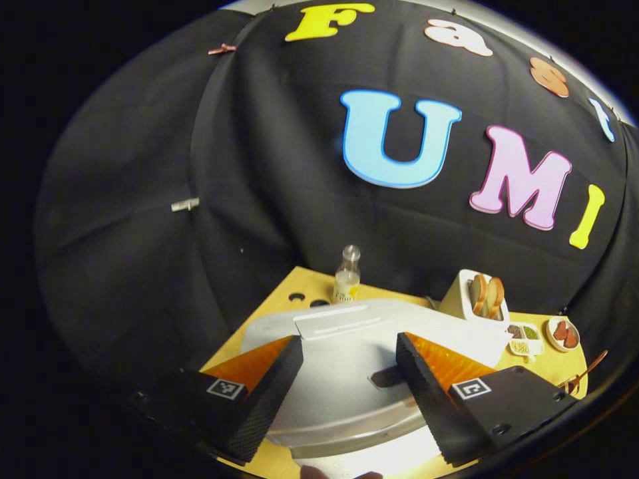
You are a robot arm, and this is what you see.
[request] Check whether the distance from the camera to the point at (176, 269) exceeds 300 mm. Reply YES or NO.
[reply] YES
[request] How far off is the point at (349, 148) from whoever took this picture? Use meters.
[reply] About 0.521 m from the camera.
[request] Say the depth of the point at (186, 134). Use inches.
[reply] Close to 21.2 in.
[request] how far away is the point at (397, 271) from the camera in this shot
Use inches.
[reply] Looks like 24.9 in.
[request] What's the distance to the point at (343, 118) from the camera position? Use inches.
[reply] The depth is 19.1 in.
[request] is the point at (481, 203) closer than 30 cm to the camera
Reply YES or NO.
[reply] NO
